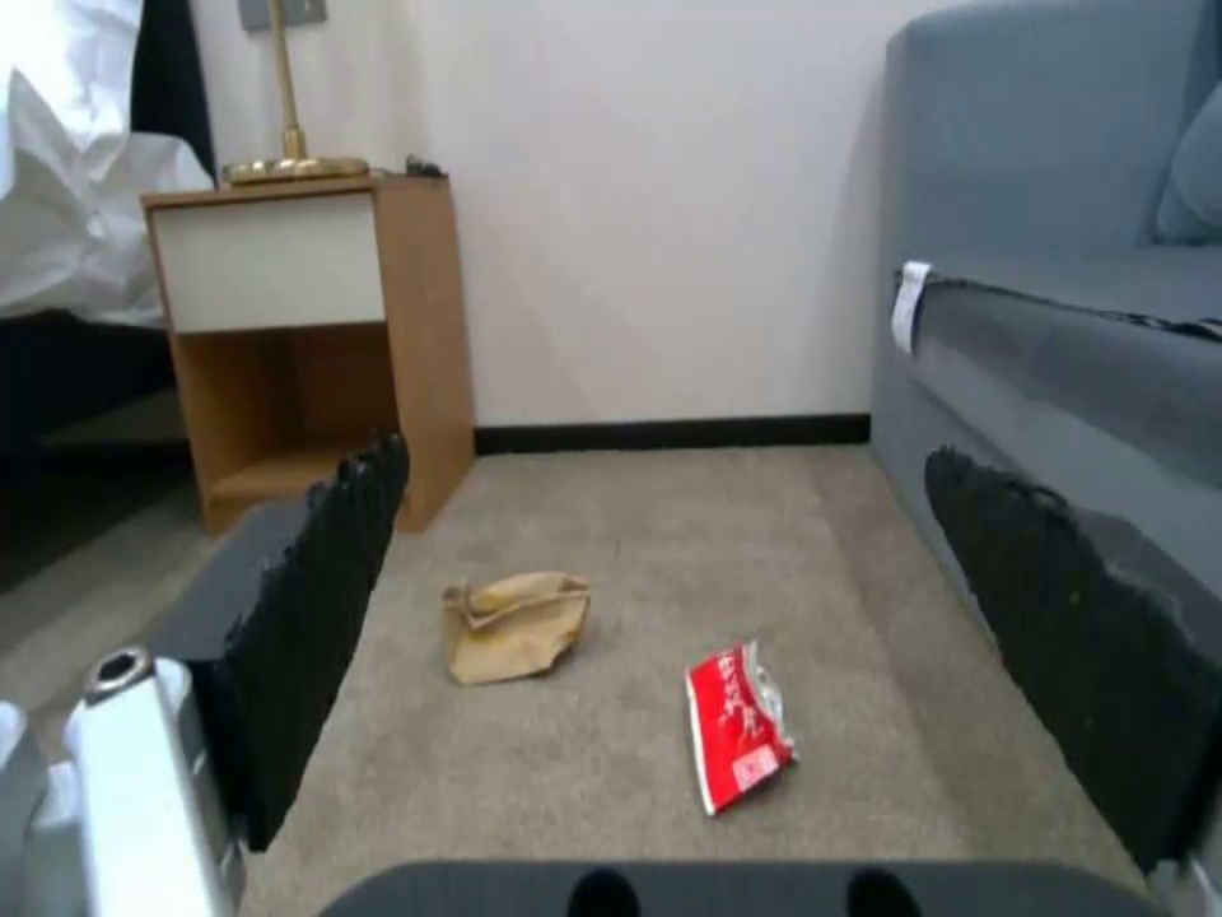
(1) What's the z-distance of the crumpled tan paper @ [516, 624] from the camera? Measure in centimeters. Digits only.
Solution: 74.7
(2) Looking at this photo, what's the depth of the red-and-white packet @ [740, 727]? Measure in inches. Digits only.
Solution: 23.6
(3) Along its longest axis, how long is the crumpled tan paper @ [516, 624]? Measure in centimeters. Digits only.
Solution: 16.7
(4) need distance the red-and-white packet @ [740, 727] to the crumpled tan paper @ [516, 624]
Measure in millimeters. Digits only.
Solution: 286
